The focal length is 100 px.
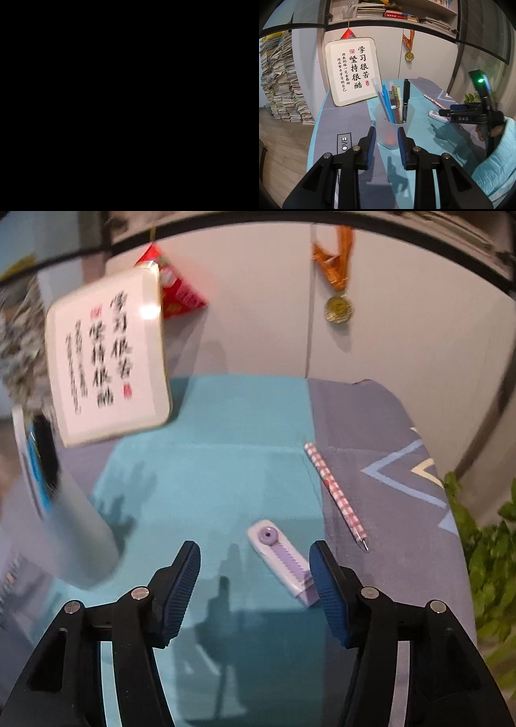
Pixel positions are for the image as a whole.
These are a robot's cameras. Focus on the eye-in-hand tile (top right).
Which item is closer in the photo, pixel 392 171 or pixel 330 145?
pixel 392 171

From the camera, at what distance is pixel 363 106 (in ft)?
1.08

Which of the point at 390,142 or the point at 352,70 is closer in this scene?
the point at 390,142

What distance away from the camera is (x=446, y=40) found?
1.896 feet

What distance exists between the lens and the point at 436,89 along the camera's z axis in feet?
1.56

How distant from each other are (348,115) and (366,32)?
0.51m

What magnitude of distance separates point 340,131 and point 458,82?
1040 millimetres

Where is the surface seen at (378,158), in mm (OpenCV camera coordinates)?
(-20, 117, 194)

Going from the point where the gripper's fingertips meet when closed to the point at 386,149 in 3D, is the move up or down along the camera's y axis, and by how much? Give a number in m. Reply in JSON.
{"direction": "down", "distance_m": 0.070}

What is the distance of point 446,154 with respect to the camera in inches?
2.48

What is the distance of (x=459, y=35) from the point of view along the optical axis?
20.55 inches

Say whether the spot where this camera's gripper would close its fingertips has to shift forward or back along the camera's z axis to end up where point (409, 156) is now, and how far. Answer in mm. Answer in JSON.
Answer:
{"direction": "back", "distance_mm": 61}

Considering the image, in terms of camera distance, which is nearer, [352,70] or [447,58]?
[352,70]

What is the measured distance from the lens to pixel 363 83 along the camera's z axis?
342mm

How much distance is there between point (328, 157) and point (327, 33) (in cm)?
69.2

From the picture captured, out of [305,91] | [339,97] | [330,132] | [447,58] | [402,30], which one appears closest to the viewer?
[330,132]

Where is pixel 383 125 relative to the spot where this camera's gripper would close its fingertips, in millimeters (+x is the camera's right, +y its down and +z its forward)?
(-7, 2, 44)

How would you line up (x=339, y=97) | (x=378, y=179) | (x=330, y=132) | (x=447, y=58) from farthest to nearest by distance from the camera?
(x=447, y=58), (x=339, y=97), (x=330, y=132), (x=378, y=179)

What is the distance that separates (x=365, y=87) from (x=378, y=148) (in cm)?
22.2

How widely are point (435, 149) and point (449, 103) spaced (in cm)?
26.0

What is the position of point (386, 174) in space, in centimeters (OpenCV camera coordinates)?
(-0.3, 14.0, 16.1)

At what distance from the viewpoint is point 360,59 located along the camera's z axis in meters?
0.32

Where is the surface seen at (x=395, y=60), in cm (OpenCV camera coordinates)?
(5.4, -30.5, 63.1)

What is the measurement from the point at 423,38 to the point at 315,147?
2.666 feet

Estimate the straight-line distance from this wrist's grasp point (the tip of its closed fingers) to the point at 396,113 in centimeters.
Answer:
7.9

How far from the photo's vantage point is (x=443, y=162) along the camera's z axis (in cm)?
5.6

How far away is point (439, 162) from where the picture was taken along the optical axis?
61 mm
